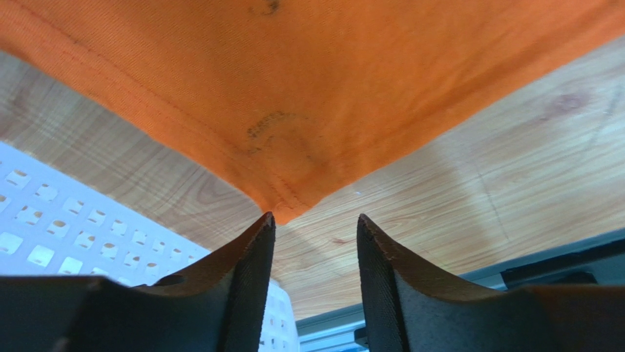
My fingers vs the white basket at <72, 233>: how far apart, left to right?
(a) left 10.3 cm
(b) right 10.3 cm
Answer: (a)
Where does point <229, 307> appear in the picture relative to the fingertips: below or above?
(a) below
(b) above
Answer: (a)
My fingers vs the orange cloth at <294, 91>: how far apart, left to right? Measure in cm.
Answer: Left 0.8 cm
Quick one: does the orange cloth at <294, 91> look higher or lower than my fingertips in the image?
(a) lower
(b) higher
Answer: (b)
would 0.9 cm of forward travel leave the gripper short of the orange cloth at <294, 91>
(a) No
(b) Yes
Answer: (b)
